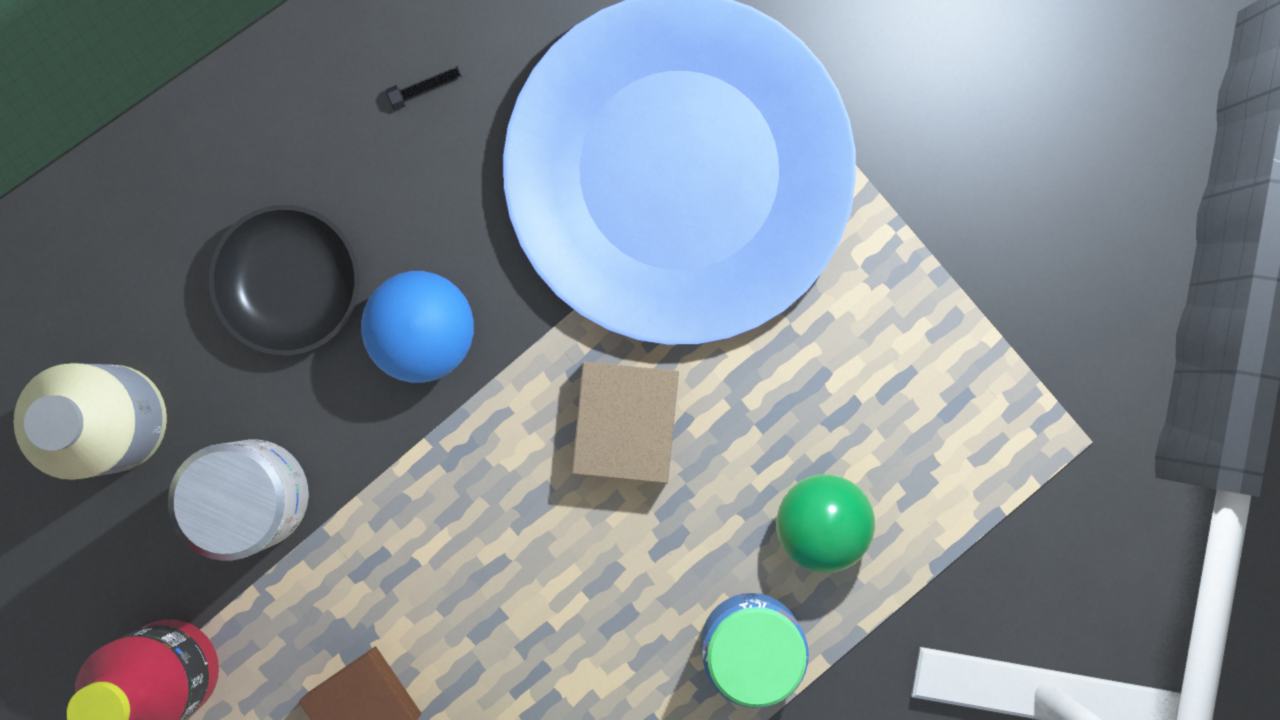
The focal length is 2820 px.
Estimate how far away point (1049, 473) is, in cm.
171.0
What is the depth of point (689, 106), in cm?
170.8
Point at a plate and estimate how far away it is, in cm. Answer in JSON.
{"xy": [679, 169], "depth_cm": 170.7}
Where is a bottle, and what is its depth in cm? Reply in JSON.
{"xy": [89, 420], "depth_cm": 156.0}
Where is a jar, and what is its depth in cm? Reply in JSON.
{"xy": [754, 650], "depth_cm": 161.5}
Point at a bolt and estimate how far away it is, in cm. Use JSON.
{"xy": [418, 88], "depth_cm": 170.6}
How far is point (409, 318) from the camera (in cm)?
164.7
